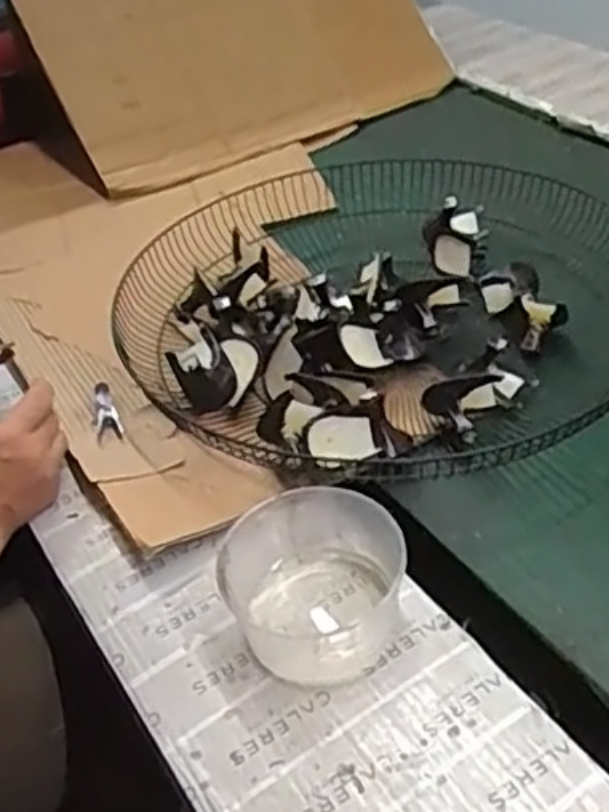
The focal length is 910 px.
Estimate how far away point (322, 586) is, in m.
0.553
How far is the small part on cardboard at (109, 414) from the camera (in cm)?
75.0
